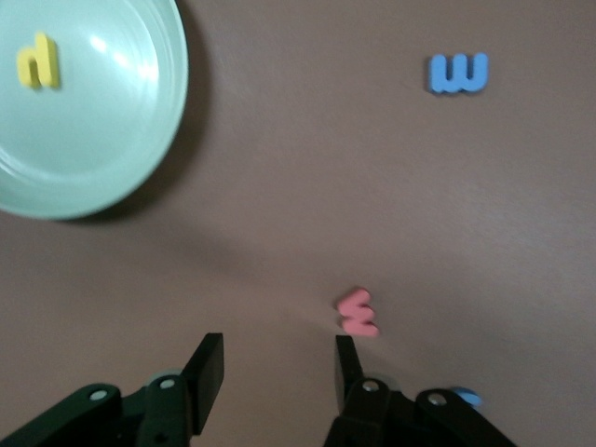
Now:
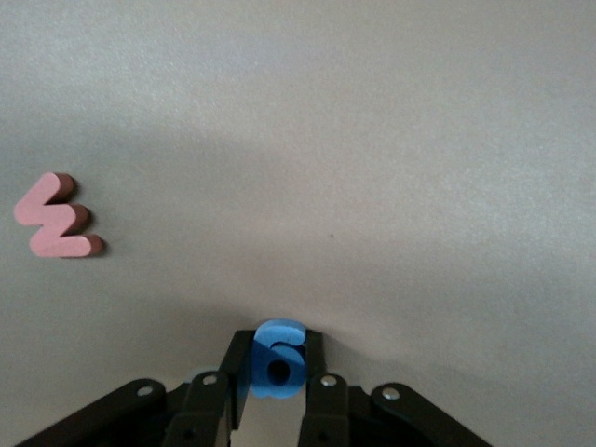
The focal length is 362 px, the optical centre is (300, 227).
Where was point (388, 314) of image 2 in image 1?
[526, 385]
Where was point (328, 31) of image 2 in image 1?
[523, 236]
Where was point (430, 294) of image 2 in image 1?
[551, 378]
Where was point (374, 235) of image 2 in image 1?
[526, 342]
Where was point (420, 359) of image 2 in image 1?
[539, 412]
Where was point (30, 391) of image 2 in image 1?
[314, 402]
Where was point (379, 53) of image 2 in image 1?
[547, 251]
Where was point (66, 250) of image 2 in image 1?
[363, 332]
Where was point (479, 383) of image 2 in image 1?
[570, 430]
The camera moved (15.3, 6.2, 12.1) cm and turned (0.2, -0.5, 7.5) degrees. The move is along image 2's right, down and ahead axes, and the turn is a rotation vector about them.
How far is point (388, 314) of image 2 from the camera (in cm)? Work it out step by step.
Same point in image 1: (526, 385)
Lens distortion: small
With the camera's turn undone = (526, 385) rotated by (-0.2, 0.5, -7.5) degrees = (550, 356)
Shift in x = 550 − 388 = 162 px
Pixels from centre = 550 − 300 = 250 px
Depth = (focal length × move right − pixels from centre × move ahead) / shift = (362 × 15.3 − 250 × 12.1) / 162 = (5538.6 − 3025) / 162 = 2513.6 / 162 = 15.5 cm
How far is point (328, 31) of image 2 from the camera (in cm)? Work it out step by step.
Same point in image 1: (523, 236)
Lens distortion: small
With the camera's turn undone = (523, 236) rotated by (-0.2, 0.5, -7.5) degrees = (527, 208)
Shift in x = 527 − 328 = 199 px
Pixels from centre = 527 − 300 = 227 px
Depth = (focal length × move right − pixels from centre × move ahead) / shift = (362 × 15.3 − 227 × 12.1) / 199 = (5538.6 − 2746.7) / 199 = 2791.9 / 199 = 14.0 cm
